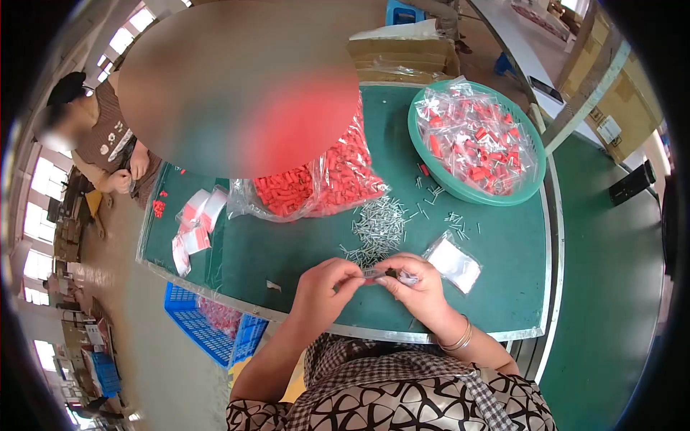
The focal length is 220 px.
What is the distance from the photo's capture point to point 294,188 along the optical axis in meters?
0.417

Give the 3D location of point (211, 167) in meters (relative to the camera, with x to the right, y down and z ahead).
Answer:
(-0.355, -0.156, 0.501)

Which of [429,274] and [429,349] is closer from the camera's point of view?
[429,274]

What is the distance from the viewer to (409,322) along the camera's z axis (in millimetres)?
346

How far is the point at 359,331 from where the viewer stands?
1.166 ft

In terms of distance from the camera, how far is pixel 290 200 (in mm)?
418

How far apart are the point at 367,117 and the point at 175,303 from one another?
4.729ft

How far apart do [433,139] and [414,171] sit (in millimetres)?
90

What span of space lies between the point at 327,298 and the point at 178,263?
0.442m

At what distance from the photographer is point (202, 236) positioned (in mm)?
445

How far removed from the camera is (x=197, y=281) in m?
0.435

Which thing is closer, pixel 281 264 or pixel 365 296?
pixel 365 296

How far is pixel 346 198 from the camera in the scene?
0.395 meters

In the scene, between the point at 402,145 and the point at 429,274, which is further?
the point at 402,145

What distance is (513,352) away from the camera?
1.222ft

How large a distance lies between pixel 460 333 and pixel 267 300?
1.146 ft

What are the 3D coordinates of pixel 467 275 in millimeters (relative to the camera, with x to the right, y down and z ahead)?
(214, 86, 333)

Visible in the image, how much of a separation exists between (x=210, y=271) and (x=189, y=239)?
100 millimetres

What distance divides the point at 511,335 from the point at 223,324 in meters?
1.376

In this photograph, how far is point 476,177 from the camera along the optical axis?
0.952ft

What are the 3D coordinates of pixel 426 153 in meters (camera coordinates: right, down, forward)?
(0.127, -0.111, 0.312)
